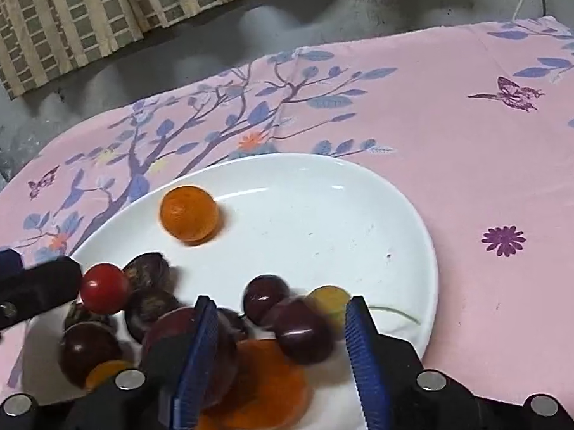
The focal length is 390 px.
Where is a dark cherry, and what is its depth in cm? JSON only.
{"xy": [266, 290], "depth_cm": 19.8}
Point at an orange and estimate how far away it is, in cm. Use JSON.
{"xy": [189, 213], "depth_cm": 27.3}
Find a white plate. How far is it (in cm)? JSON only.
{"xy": [315, 221], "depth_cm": 26.2}
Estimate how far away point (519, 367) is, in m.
0.141
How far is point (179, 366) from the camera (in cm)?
8.3
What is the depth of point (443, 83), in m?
0.372
